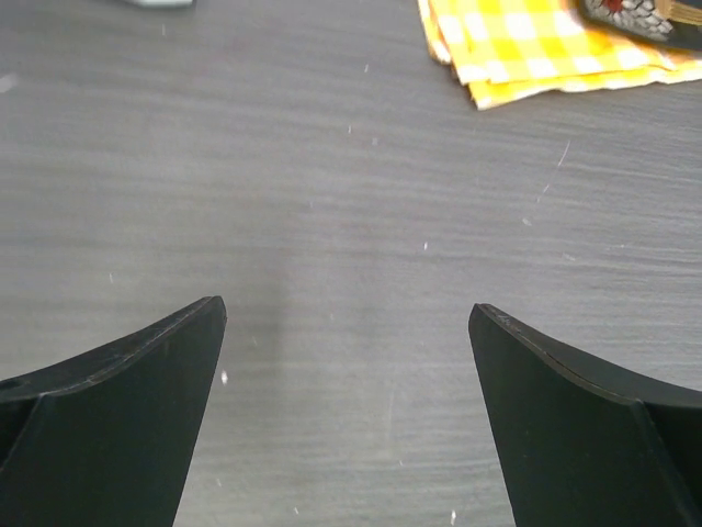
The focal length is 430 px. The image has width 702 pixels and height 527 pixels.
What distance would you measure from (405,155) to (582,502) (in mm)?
291

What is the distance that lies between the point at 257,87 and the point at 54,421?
0.978ft

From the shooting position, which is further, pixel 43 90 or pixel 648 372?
pixel 648 372

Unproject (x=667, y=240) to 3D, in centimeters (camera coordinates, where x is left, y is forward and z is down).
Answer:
(-28.9, 39.0, -2.0)

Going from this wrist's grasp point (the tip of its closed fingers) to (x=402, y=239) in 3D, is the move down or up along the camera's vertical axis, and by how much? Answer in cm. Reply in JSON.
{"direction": "up", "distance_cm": 3.5}

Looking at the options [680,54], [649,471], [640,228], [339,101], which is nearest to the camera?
[649,471]

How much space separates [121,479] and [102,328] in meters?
0.210

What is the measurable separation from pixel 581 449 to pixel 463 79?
334 mm

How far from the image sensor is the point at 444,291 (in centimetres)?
32.7

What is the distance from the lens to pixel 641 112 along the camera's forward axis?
0.411 m

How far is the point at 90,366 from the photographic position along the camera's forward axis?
0.087 m

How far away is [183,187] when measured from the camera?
0.293 m

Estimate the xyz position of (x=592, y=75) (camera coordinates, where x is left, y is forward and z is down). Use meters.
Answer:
(-0.220, 0.388, -0.171)

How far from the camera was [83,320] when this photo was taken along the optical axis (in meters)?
0.263

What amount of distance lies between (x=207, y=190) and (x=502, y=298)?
0.236m

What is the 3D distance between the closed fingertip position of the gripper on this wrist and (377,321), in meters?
0.163

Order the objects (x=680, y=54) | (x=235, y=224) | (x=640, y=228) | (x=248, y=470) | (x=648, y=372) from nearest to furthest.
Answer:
(x=248, y=470), (x=235, y=224), (x=648, y=372), (x=640, y=228), (x=680, y=54)

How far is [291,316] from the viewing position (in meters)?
0.295

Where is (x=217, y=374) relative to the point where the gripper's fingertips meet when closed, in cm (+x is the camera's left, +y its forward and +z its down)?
(8.4, 12.7, 5.4)

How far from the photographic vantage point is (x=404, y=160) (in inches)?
13.32

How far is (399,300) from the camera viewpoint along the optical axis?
0.317 meters

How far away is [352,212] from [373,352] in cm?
10.3

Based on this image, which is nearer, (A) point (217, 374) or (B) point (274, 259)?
(A) point (217, 374)

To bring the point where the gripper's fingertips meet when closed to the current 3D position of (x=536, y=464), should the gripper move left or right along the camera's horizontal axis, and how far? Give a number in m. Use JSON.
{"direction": "right", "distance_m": 0.045}

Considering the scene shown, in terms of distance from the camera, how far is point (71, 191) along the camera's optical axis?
0.902 feet

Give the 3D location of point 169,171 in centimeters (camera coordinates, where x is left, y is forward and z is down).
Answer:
(12.5, 29.2, -6.2)

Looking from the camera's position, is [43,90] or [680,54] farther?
[680,54]
